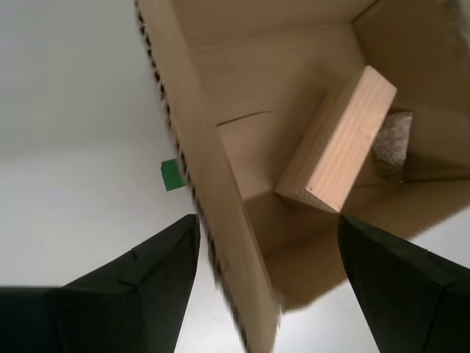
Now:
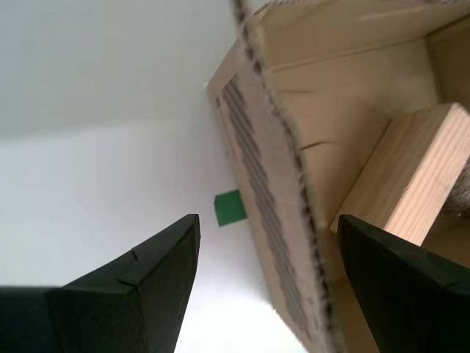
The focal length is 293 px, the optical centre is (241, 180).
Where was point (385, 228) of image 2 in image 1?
[313, 173]
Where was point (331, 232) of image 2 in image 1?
[277, 195]
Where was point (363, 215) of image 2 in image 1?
[298, 170]
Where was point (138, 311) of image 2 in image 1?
on the gripper
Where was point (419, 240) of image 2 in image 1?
[347, 186]
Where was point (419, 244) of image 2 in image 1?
[348, 189]
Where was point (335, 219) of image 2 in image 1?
[280, 182]
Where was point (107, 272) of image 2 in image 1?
on the gripper
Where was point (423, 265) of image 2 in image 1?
on the gripper
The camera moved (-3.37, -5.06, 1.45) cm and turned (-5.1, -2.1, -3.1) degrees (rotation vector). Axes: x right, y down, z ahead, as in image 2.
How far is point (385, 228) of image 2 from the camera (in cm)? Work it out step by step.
In image 1: (313, 173)
Lens distortion: small
Without the rotation = (313, 173) rotated by (5.1, 2.1, 3.1) degrees = (326, 151)
Disparity in y = 151 - 228 = -77 px
Pixels from centre = 151 - 180 = -29 px
Depth = (focal length × move down - pixels from centre × move ahead) / disparity = (293 × (-5.06) - (-29) × 1.45) / (-77) = (-1482.58 - (-42.05)) / (-77) = -1440.53 / (-77) = 18.7 cm
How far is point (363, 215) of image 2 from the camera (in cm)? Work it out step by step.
In image 1: (298, 170)
Lens distortion: small
Without the rotation = (298, 170) rotated by (5.1, 2.1, 3.1) degrees = (311, 147)
Disparity in y = 147 - 215 = -68 px
Pixels from centre = 147 - 180 = -33 px
Depth = (focal length × move down - pixels from centre × move ahead) / disparity = (293 × (-5.06) - (-33) × 1.45) / (-68) = (-1482.58 - (-47.85)) / (-68) = -1434.73 / (-68) = 21.1 cm
